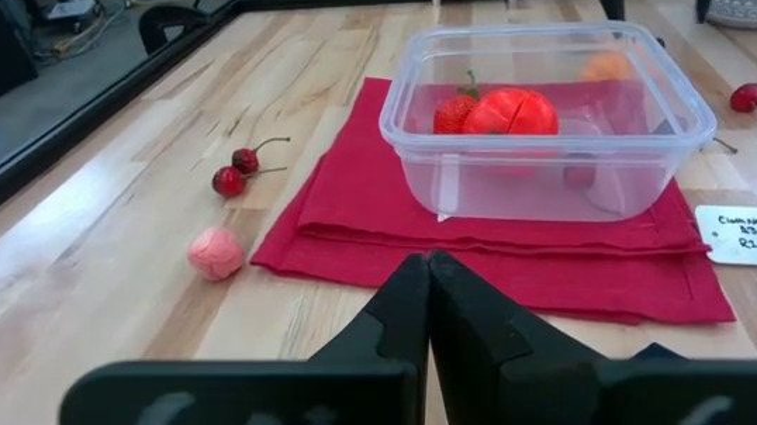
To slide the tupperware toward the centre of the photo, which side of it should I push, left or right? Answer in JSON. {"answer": "right"}
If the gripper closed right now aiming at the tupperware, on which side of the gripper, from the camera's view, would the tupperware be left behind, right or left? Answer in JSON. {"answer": "right"}
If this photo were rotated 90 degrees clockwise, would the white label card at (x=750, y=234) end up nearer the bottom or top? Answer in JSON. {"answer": "bottom"}
